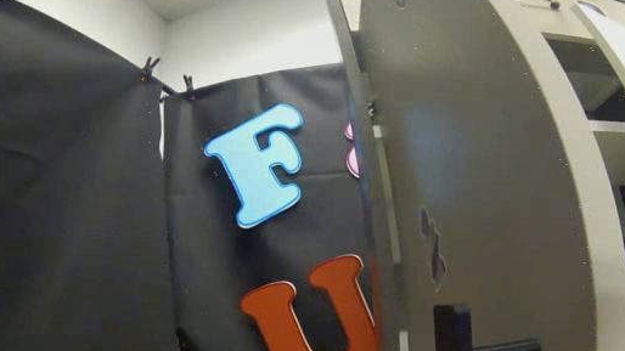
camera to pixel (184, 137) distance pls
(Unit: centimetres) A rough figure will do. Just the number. 108
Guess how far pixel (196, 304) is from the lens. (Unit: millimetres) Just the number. 912
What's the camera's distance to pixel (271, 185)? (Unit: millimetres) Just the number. 1029
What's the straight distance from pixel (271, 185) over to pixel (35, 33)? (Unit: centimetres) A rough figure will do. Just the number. 73
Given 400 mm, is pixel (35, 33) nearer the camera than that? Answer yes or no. no
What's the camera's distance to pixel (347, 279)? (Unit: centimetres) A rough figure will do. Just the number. 90
